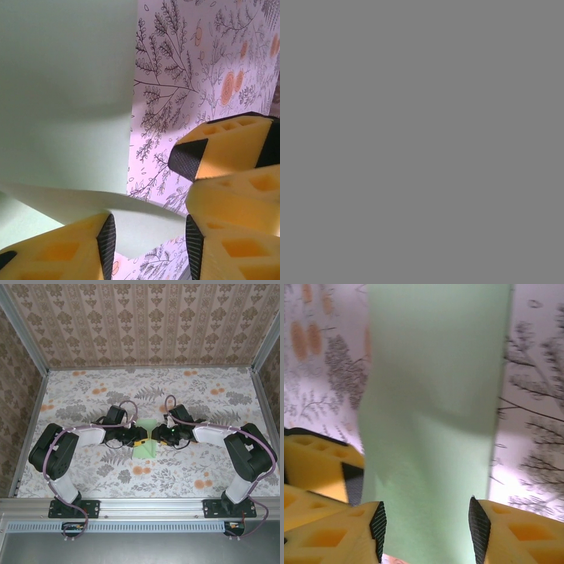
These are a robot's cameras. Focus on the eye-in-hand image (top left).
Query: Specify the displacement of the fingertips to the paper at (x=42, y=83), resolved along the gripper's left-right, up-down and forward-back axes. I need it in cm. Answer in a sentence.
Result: The fingertips need to go 4.3 cm to the left, 5.1 cm up and 2.2 cm forward.
